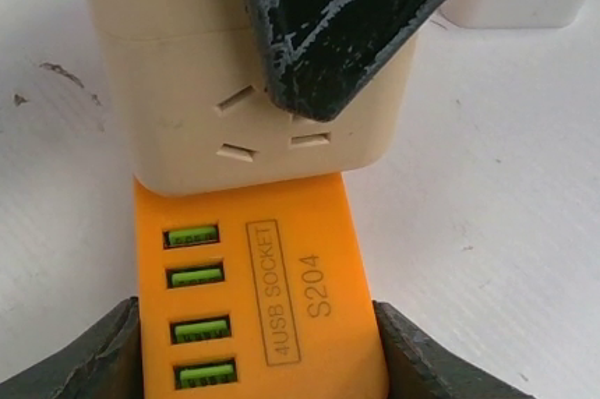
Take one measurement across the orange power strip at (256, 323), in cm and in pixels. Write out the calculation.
Actual size ≈ 4.8 cm
Edge pixels: (142, 332), (372, 314)
Apparent size = sqrt((372 - 142)^2 + (332 - 314)^2) = 231 px
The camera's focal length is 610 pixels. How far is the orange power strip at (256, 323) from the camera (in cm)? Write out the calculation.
Depth = focal length * actual size / apparent size = 610 * 4.8 / 231 = 12.7 cm
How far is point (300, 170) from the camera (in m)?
0.13
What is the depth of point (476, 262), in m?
0.18
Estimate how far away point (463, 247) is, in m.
0.18
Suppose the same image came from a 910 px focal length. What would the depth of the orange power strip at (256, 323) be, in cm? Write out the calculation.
Depth = focal length * actual size / apparent size = 910 * 4.8 / 231 = 18.9 cm
